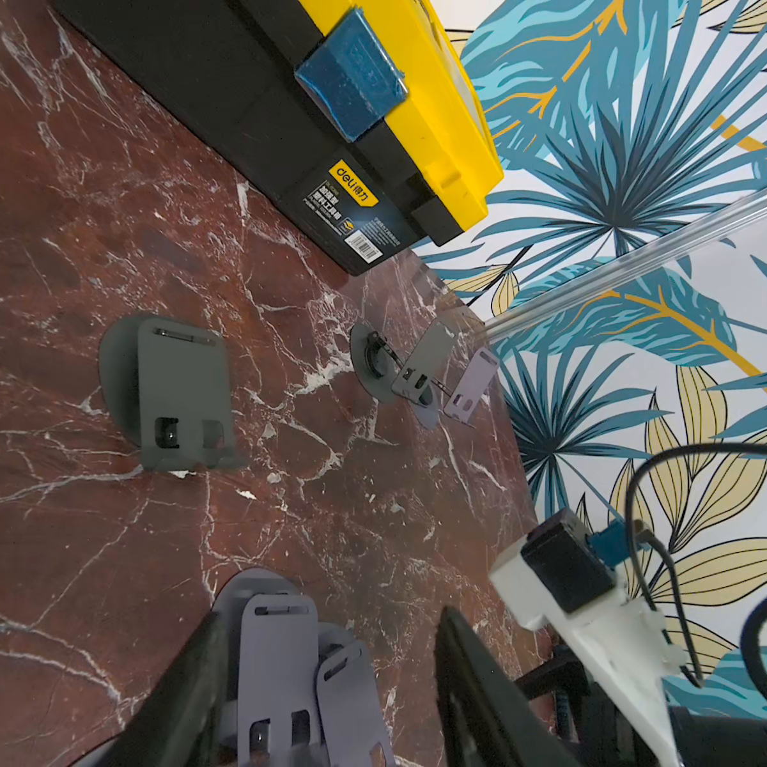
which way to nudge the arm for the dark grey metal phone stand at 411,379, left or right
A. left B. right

B

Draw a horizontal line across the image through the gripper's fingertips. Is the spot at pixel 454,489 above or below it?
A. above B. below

A

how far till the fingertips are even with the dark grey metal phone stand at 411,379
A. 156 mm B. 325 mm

B

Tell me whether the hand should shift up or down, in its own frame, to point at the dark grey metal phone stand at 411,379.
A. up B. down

B

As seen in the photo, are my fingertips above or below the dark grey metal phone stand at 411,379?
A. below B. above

A

